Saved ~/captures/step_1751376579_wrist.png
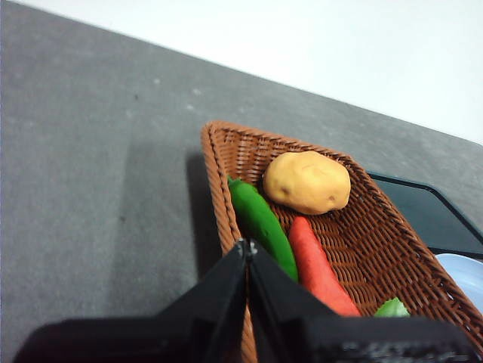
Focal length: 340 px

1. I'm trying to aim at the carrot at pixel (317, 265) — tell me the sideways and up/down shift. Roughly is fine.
Right by 53 millimeters, down by 82 millimeters
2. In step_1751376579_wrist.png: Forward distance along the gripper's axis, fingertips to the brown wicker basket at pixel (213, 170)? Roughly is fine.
About 160 millimeters
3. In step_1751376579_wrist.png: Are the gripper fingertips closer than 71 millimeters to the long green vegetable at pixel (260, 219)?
No
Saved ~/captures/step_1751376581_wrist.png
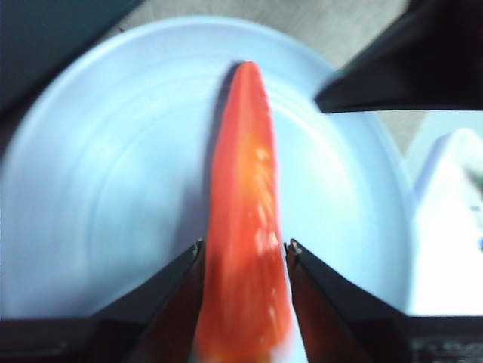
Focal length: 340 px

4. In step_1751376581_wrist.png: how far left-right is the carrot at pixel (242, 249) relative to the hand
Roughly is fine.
Left by 3 millimeters
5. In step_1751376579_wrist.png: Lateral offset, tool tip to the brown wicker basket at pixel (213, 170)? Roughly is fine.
Left by 29 millimeters
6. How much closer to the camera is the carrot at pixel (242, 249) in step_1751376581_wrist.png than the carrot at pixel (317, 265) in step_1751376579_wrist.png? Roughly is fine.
116 millimeters
